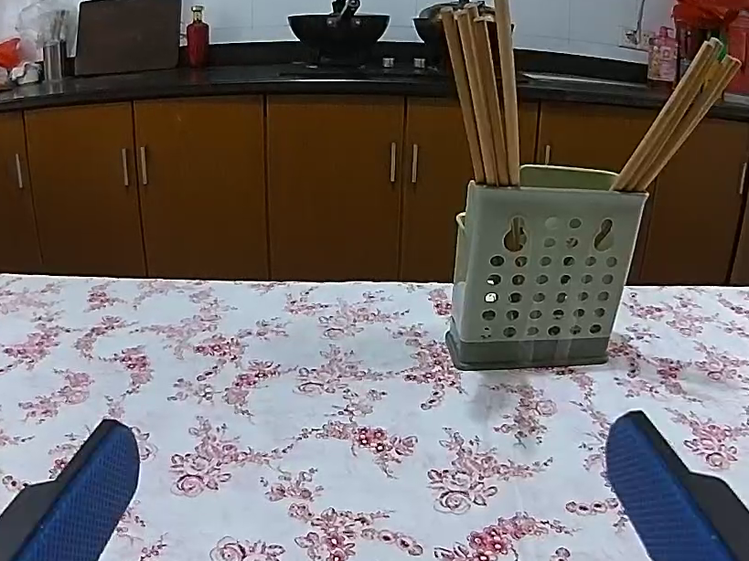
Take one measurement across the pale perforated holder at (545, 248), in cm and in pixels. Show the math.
Actual span ≈ 15.4 cm
Edge pixels: (537, 366), (556, 167)
Apparent span = √((556 - 537)² + (366 - 167)²) = 200 px
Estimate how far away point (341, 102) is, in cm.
146.5
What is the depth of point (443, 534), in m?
0.26
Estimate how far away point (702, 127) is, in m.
1.52
